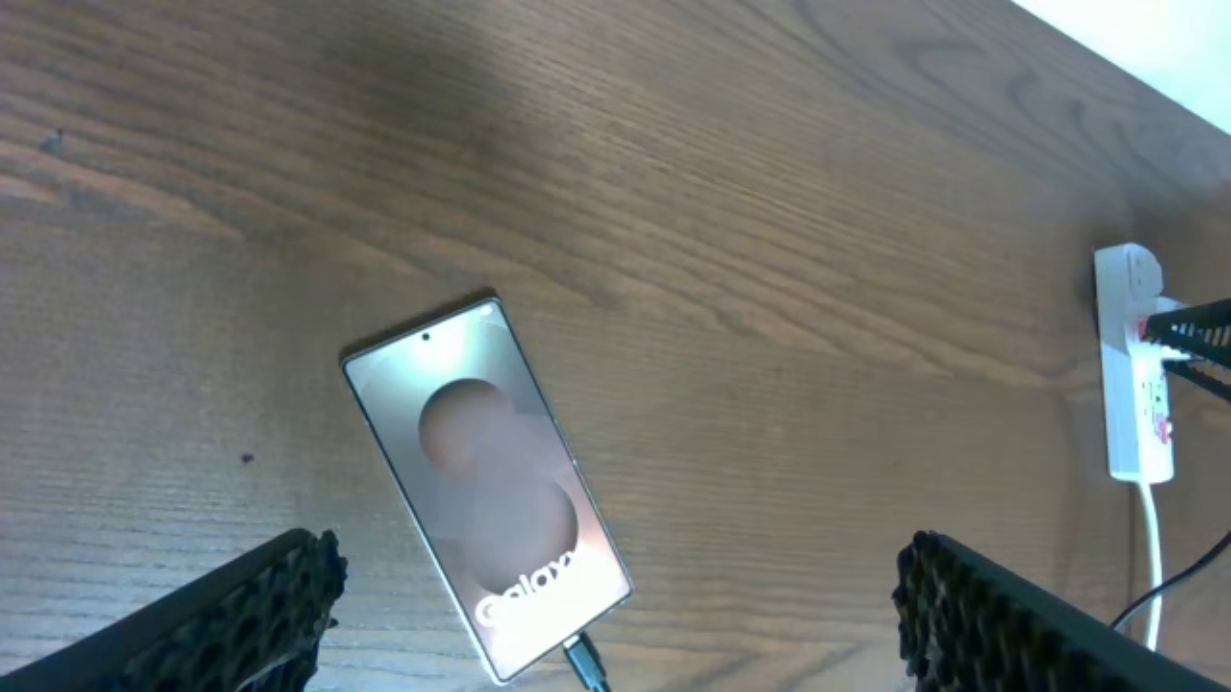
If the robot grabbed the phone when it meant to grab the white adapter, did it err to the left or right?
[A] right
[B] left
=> B
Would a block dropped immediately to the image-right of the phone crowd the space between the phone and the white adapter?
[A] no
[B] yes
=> B
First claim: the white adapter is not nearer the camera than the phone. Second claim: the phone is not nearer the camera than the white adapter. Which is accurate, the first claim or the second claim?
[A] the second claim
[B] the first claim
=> B
